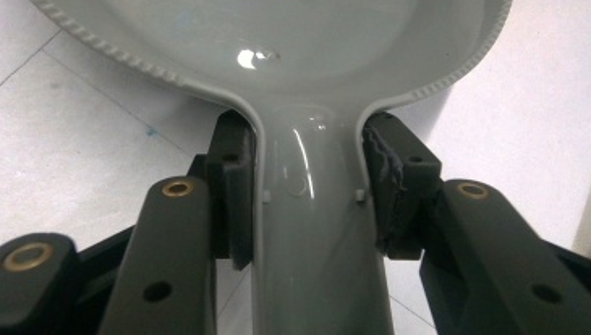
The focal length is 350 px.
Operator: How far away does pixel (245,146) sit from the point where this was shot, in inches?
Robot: 3.3 inches.
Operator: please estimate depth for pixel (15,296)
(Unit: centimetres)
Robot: 4.7 centimetres.
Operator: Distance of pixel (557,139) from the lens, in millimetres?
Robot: 155 millimetres.
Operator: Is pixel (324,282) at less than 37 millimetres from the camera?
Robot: No.
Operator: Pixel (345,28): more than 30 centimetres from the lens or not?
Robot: No.
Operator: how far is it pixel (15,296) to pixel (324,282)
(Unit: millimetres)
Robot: 57 millimetres.
